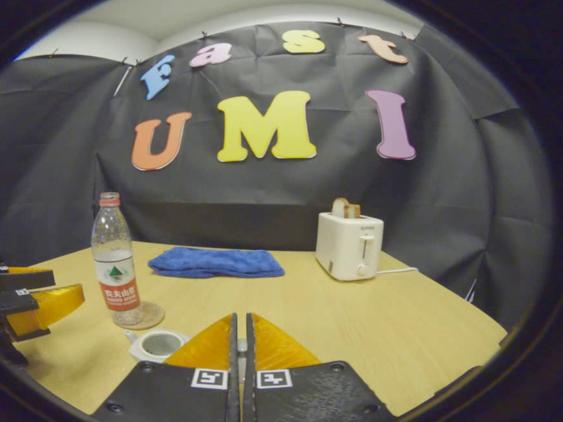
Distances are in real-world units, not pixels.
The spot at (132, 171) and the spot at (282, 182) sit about 70.9 centimetres from each other.
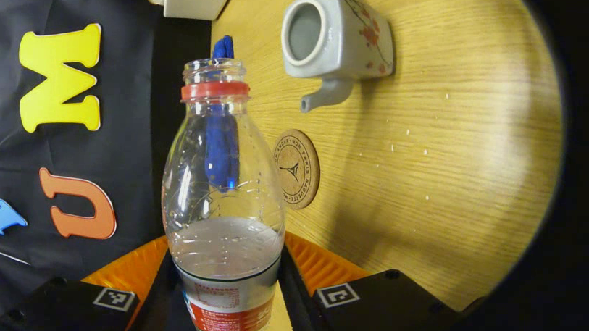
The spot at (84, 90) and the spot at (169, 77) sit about 26.5 centimetres from each other.
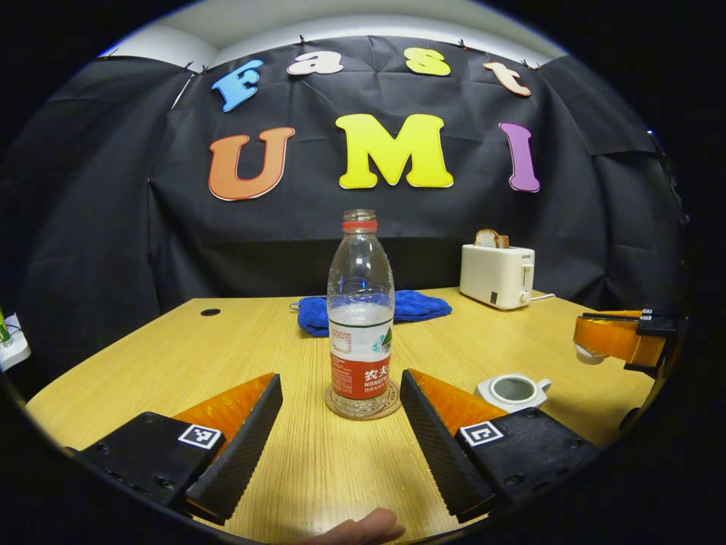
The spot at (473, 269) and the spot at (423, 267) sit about 15.9 centimetres from each other.
